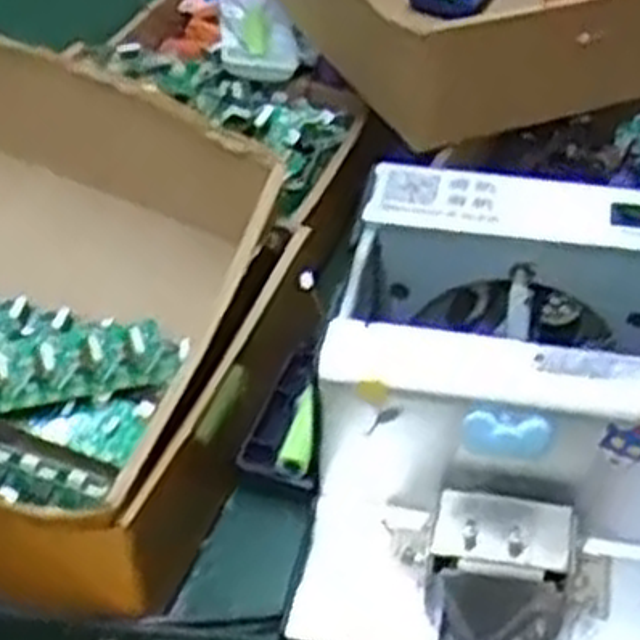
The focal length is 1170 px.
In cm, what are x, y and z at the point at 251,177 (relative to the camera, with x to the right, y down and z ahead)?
(-3.1, -6.6, 53.8)

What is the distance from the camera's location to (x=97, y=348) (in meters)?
0.497

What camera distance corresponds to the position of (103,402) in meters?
0.502

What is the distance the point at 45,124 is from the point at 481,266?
24.2cm

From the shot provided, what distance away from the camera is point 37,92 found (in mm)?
550

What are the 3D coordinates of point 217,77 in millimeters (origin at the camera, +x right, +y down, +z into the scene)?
(-58, -138, 669)

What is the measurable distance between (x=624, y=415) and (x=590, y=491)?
33 millimetres

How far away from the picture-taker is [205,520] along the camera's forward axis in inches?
20.66

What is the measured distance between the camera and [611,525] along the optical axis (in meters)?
0.388

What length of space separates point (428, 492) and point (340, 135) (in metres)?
0.306

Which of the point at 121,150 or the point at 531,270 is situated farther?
the point at 121,150

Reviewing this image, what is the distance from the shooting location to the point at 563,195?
438mm

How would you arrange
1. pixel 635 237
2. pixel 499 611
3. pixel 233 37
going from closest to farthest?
pixel 499 611, pixel 635 237, pixel 233 37

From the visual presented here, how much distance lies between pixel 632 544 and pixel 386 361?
0.343 ft

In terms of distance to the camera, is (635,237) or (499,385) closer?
(499,385)

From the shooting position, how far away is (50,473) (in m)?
0.463

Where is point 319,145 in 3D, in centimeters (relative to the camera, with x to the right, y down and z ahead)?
(0.0, -9.8, 65.7)

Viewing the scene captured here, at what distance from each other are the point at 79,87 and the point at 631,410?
306mm

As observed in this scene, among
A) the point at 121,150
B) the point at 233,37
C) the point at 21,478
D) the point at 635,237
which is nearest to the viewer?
the point at 635,237

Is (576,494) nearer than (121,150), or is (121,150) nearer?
(576,494)

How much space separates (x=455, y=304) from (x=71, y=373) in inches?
6.41

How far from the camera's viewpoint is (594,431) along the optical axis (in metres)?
0.366

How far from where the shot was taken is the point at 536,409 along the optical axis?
0.367 m
